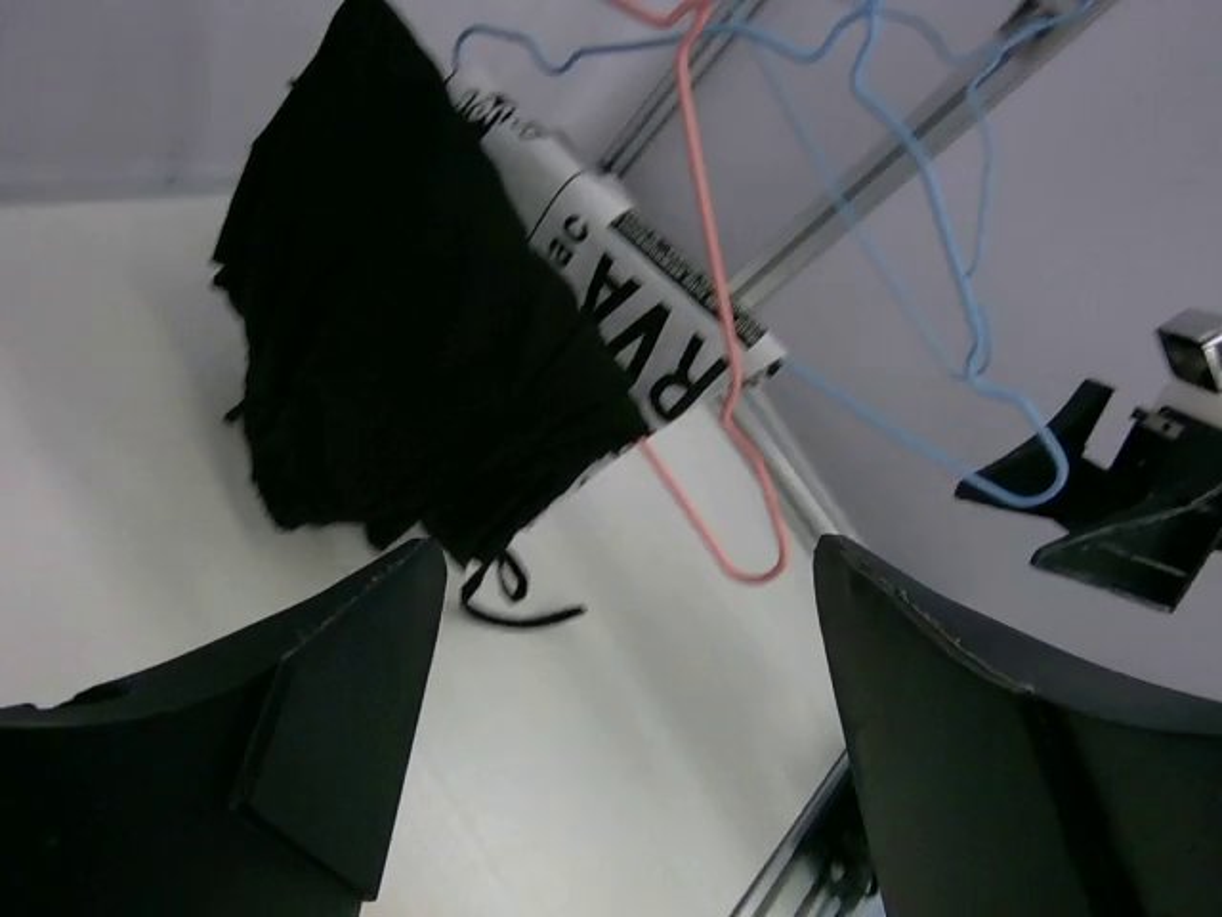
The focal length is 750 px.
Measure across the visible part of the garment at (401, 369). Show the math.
Actual span: about 26.0 cm
Edge pixels: (260, 138), (507, 542)
Span in the image = sqrt((507 - 260)^2 + (542 - 138)^2) = 474 px
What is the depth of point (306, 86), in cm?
36.9
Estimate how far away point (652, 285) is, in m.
0.40
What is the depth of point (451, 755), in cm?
50.7
